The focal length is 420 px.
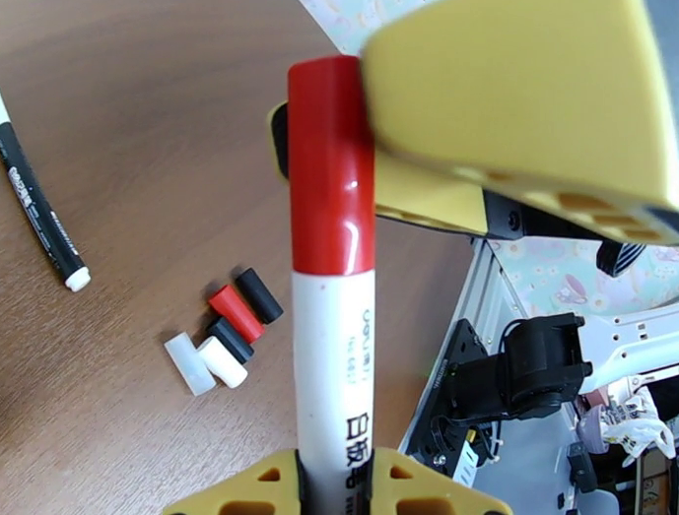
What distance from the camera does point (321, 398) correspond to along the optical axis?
0.243 feet

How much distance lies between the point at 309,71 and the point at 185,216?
0.738 feet

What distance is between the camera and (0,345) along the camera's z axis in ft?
0.491

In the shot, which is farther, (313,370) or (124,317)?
(124,317)

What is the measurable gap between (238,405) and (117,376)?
0.262 feet

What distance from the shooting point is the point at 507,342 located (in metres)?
0.357

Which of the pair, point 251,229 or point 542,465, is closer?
point 251,229

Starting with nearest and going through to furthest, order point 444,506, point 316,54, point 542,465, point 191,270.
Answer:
point 444,506 → point 191,270 → point 316,54 → point 542,465

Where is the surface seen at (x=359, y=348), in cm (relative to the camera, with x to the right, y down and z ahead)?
(0.4, 1.6, 7.4)

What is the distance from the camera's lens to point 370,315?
0.075 meters

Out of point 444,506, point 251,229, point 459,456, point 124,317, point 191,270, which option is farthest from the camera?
point 459,456

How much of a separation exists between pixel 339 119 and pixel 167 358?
20.1cm

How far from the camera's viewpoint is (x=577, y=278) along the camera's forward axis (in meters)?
0.621

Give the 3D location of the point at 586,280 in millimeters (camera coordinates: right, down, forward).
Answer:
(421, 38, 613)

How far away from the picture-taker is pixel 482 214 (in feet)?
0.374

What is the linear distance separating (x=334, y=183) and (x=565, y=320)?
344 millimetres

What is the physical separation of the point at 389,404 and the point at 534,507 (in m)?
0.371

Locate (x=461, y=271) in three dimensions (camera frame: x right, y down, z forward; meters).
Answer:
(0.162, 0.018, 0.536)

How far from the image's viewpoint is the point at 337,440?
0.247 feet

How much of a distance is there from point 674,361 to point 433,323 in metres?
0.268

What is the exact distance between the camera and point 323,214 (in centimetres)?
6.8

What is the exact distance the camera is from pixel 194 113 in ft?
0.997

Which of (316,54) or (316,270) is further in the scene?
(316,54)
